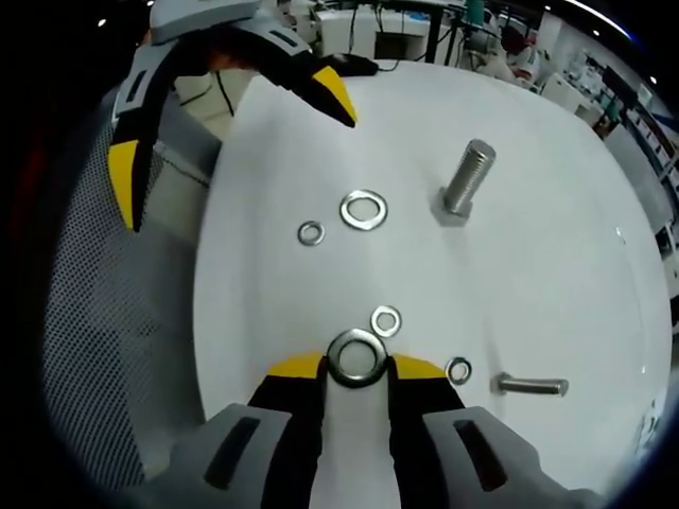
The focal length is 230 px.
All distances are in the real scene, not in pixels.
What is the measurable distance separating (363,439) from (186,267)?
0.203m

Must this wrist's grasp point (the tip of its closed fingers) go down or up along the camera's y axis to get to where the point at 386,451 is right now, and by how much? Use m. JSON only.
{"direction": "down", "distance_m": 0.055}

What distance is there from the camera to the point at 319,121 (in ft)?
0.705

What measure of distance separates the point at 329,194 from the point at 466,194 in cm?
10.2

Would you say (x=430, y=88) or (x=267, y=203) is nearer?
(x=267, y=203)

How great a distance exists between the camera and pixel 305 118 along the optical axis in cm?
22.0

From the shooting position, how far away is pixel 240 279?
5.71 inches

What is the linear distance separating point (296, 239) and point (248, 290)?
49mm

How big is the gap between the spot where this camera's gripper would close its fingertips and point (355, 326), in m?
0.022

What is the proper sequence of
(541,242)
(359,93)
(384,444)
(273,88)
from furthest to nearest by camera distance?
(273,88) → (359,93) → (541,242) → (384,444)

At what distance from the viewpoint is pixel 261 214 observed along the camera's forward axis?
0.544 feet

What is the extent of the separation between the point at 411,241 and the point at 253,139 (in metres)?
0.200

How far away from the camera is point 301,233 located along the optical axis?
0.516ft

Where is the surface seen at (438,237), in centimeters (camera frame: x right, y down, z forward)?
(6.6, -1.6, 15.4)

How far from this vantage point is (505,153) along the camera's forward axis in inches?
7.79

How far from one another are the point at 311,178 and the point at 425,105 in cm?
19.6

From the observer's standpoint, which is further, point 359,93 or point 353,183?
point 359,93

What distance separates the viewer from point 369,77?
0.272m

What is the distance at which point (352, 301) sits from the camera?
13.8 cm

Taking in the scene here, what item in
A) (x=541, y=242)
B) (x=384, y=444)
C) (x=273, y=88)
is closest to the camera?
(x=384, y=444)

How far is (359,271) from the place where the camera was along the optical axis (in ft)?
0.476

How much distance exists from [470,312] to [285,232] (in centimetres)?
14.0

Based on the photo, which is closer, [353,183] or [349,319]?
[349,319]

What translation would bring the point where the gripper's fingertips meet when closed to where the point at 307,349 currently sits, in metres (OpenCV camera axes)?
(-0.029, -0.007, 0.001)

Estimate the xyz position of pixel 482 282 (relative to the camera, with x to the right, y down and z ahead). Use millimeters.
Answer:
(95, 17, 139)

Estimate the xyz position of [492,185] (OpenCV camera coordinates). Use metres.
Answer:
(0.139, -0.071, 0.176)

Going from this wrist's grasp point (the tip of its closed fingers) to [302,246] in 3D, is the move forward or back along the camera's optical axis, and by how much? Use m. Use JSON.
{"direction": "forward", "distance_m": 0.028}
